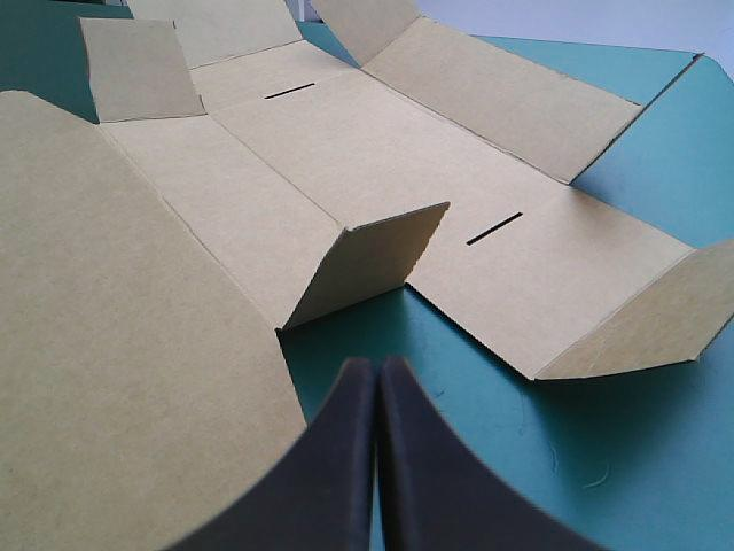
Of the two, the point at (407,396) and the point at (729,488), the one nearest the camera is the point at (407,396).
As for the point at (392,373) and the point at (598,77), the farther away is the point at (598,77).
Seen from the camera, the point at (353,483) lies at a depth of 3 in.
